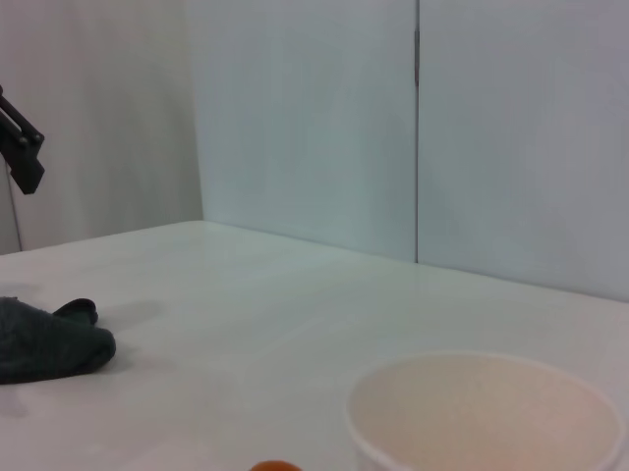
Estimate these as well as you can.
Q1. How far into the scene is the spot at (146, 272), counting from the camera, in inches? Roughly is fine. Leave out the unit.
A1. 24

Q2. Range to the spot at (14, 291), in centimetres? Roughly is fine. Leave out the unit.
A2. 57

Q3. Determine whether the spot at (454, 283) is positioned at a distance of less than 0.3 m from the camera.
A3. no

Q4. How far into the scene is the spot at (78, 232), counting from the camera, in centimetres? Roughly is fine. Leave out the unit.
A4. 152

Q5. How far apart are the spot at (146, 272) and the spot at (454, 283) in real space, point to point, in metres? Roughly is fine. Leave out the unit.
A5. 0.31

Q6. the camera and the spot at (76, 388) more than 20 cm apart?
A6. yes

